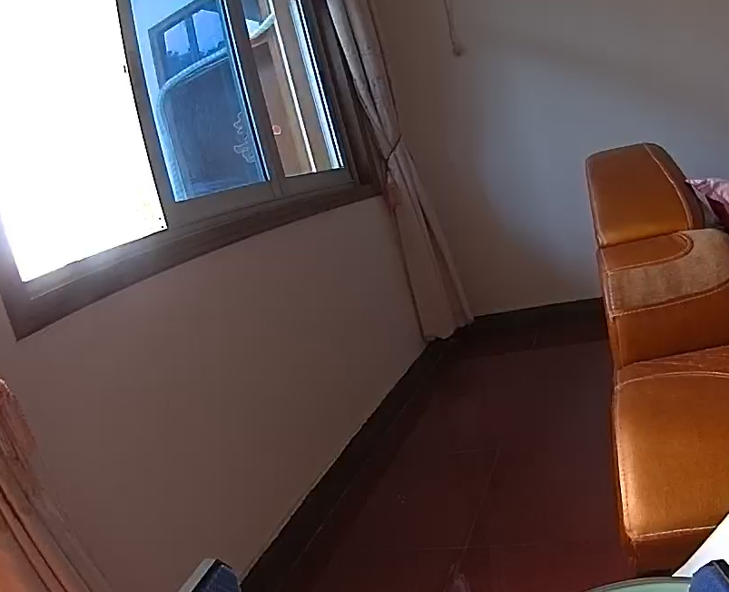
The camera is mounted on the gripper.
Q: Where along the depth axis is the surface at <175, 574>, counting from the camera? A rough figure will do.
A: 107 cm
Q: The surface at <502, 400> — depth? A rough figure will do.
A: 211 cm
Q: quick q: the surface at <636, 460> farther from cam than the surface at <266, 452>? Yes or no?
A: no
